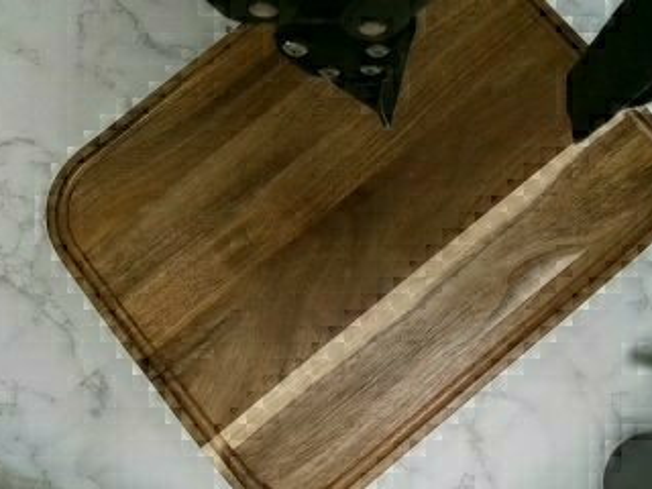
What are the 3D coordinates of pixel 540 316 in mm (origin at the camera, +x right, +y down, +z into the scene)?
(150, 51, 433)

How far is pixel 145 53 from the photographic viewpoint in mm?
483

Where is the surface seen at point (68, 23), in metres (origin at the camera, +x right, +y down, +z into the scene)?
(-0.197, -0.169, 0.493)

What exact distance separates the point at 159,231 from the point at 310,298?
0.390 feet

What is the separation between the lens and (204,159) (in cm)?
46.4

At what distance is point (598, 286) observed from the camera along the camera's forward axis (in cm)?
43.6

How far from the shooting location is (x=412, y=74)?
0.462m

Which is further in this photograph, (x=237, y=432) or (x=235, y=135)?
(x=235, y=135)

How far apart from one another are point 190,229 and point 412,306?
16.8 centimetres

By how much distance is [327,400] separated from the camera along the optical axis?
43.2cm

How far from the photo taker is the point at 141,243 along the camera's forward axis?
458 millimetres

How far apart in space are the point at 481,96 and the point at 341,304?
0.184m

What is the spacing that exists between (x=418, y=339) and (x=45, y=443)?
272 mm

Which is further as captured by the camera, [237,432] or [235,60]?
[235,60]

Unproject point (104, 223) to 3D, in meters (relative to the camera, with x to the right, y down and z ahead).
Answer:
(-0.158, -0.015, 0.462)

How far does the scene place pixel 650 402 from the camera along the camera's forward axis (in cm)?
43.0

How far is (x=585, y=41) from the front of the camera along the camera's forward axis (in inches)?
18.18

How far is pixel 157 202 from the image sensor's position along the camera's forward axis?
461mm

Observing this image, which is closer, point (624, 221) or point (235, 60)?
point (624, 221)

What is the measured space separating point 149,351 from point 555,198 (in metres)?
0.305

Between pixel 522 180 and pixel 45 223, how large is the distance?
0.348 meters
